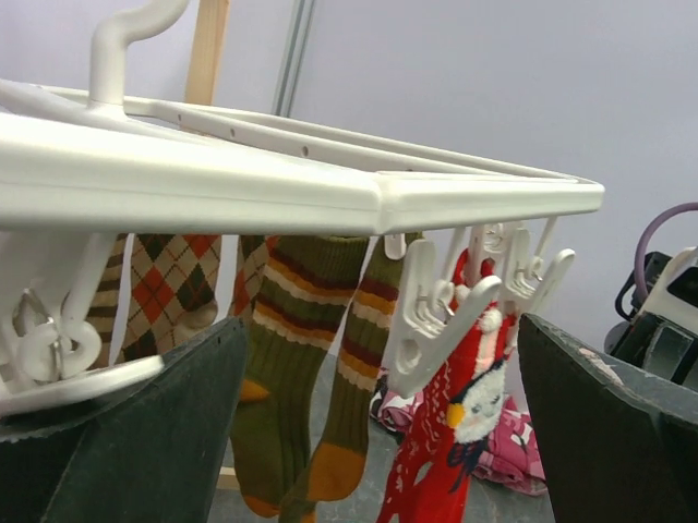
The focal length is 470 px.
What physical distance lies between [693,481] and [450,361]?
0.135m

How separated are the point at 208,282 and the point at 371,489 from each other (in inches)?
16.08

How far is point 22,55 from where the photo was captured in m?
0.474

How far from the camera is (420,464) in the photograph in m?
0.218

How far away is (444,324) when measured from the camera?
0.167m

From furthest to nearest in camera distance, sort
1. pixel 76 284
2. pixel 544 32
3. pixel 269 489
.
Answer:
pixel 544 32, pixel 269 489, pixel 76 284

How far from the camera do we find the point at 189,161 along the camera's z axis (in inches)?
3.23

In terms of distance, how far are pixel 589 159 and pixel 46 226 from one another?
85.0 centimetres

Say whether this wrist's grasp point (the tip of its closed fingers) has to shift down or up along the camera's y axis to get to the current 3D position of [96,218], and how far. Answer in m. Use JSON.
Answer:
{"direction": "up", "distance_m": 0.026}

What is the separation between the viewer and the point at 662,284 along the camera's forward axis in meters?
0.329

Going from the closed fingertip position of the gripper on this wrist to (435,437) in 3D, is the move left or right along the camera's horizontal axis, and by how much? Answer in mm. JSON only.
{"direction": "right", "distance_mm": 29}

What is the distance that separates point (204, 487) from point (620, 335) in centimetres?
35.9

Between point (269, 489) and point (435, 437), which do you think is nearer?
point (435, 437)

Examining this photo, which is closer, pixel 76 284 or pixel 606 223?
pixel 76 284

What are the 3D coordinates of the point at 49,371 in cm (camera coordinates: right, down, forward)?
(-5.5, 2.0, 9.1)

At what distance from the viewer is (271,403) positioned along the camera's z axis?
368 millimetres

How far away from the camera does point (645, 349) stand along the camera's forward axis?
12.35 inches

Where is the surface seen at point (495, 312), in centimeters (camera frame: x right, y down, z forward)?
(6.2, 2.1, 19.5)

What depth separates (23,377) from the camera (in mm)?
91

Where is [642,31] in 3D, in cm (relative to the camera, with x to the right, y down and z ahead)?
(46.0, -36.2, 70.0)

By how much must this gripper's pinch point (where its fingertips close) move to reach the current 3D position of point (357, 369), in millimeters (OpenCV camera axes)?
(-4, 48, 144)

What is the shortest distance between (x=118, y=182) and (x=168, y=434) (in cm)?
5.2

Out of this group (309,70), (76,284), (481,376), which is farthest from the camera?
(309,70)

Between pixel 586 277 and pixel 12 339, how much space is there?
88.6 centimetres

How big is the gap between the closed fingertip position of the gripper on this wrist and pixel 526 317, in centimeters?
4.5

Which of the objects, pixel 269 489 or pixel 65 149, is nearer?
pixel 65 149

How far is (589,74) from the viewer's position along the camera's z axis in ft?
2.422
